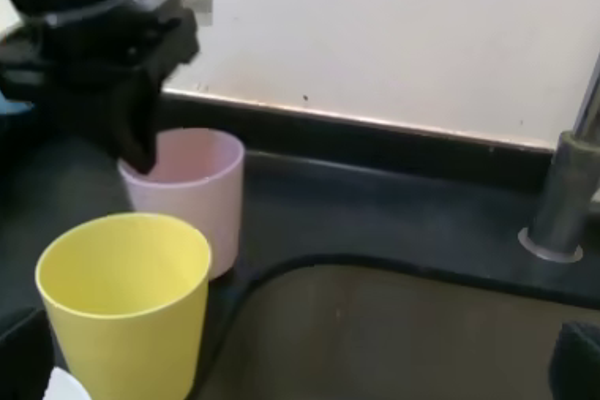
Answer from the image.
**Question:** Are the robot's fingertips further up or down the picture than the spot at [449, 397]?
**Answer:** up

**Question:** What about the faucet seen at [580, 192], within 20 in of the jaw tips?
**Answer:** yes

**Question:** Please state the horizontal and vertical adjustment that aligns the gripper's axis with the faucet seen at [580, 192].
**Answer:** right 7.7 in and down 4.8 in

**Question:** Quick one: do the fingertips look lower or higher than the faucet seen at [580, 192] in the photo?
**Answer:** lower

